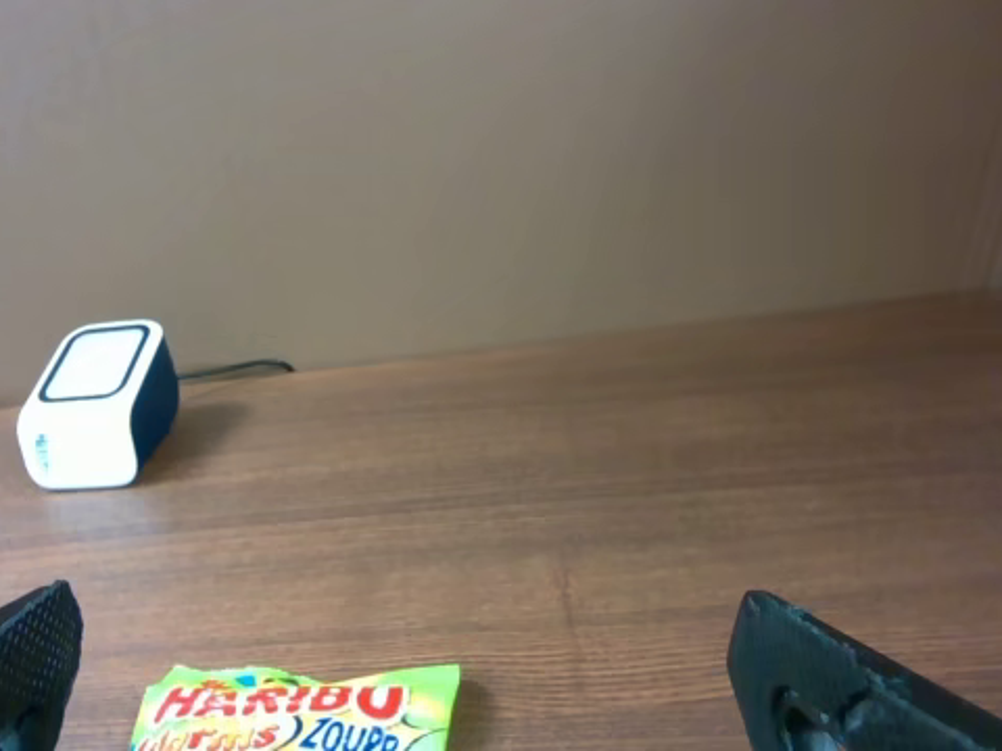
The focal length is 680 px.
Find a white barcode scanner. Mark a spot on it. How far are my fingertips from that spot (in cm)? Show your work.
Where the fingertips would meet: pixel (403, 621), depth ≈ 9.5 cm
White barcode scanner: pixel (103, 405), depth ≈ 48.2 cm
Forward = object depth - fingertip depth = 48.2 - 9.5 = 38.7 cm
Right of the fingertips ≈ -21.5 cm
Down from the fingertips ≈ -1.1 cm
Distance = √(forward² + right² + down²) = √(38.7² + (-21.5)² + (-1.1)²) = 44.3 cm
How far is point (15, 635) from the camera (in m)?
0.08
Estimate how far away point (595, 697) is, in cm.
28.7
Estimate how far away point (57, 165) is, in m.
0.57
